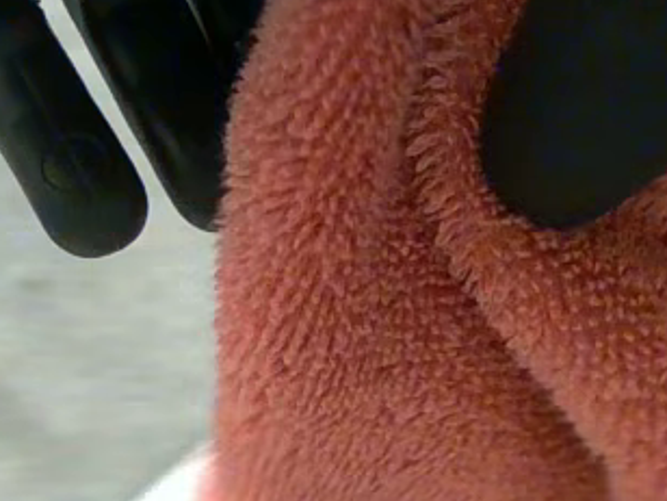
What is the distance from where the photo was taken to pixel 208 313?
59.8 cm

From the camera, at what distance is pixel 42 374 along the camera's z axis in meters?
0.532

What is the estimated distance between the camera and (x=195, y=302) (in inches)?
23.44

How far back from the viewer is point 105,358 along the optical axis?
0.554 m

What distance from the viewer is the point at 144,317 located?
57.3 cm
